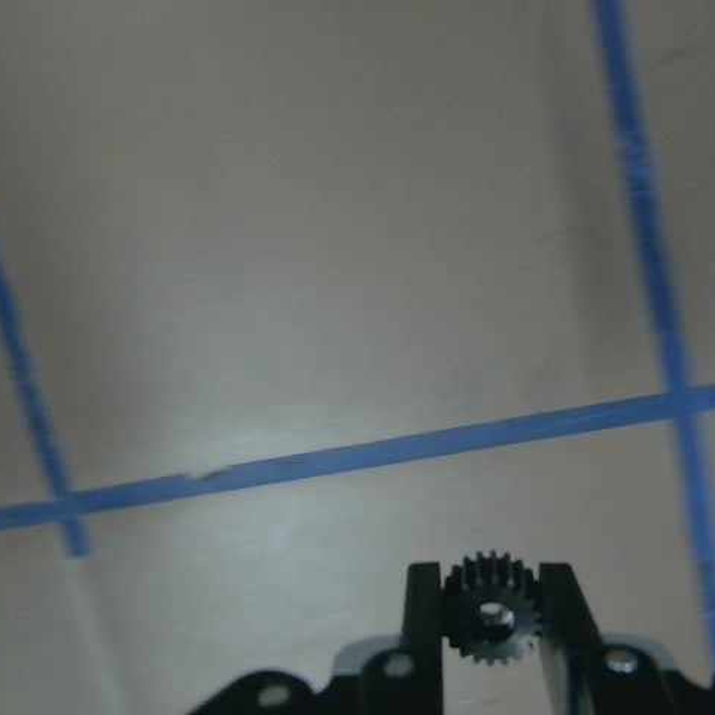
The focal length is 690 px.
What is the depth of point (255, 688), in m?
0.11
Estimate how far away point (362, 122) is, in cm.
24.6
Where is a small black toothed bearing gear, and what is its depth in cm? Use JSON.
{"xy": [489, 595], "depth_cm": 14.0}
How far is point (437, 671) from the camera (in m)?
0.11
